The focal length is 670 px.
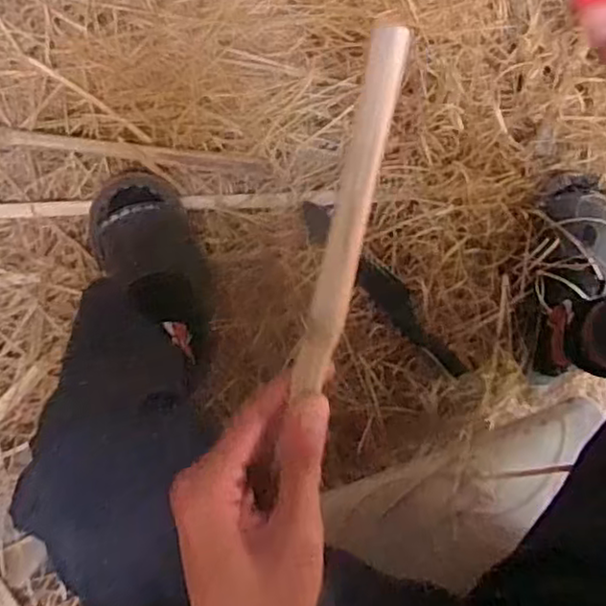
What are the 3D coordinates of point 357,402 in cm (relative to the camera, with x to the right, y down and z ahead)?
(7.0, 11.8, 87.3)

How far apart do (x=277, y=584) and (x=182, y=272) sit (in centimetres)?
58.9

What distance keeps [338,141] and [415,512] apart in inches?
19.08

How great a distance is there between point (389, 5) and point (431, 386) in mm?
499

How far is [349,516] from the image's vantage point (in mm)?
728

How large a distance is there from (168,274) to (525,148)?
0.512 m

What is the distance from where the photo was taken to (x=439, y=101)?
858mm

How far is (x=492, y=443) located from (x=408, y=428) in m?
0.170

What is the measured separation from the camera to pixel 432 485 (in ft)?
2.348

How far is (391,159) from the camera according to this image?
90.0cm

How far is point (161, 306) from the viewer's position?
0.859 m

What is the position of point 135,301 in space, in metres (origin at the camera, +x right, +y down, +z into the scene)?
(-0.199, -0.008, 0.829)

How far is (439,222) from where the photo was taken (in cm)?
86.4

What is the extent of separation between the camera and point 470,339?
34.01 inches

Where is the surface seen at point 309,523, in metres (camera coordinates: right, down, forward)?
(0.004, 0.102, 0.347)

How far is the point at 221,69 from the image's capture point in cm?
85.5

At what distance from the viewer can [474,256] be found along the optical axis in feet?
2.949
